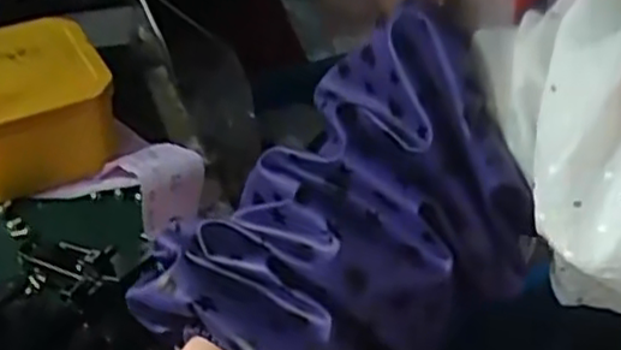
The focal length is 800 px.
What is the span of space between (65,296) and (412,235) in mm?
191

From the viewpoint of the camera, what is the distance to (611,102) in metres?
0.260

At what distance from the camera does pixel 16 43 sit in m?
0.520

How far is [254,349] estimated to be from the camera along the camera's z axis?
25.2cm

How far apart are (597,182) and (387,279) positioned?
0.077 meters

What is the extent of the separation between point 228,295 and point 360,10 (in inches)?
35.79

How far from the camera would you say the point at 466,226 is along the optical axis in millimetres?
298

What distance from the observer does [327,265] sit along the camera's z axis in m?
0.271

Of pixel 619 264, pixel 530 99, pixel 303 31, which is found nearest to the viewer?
pixel 619 264

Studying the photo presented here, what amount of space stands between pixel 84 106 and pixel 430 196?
10.83 inches

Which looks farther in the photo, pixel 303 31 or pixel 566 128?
pixel 303 31

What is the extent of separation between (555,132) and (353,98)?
0.094m

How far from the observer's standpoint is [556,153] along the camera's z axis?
0.869 ft

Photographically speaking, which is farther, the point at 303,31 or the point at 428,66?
the point at 303,31

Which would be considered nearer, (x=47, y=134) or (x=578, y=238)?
(x=578, y=238)

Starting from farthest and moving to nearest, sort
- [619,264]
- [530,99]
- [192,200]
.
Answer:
[192,200] > [530,99] > [619,264]

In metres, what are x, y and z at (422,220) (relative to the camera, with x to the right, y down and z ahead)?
(0.039, 0.016, 0.281)

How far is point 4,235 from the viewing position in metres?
0.480

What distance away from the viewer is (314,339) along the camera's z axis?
258mm

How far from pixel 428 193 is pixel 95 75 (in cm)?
28.5

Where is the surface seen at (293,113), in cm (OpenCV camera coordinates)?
(-2.3, -8.3, 108.0)

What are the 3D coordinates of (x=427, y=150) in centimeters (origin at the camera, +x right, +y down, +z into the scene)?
(4.3, -0.9, 29.4)

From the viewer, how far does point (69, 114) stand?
1.592 ft
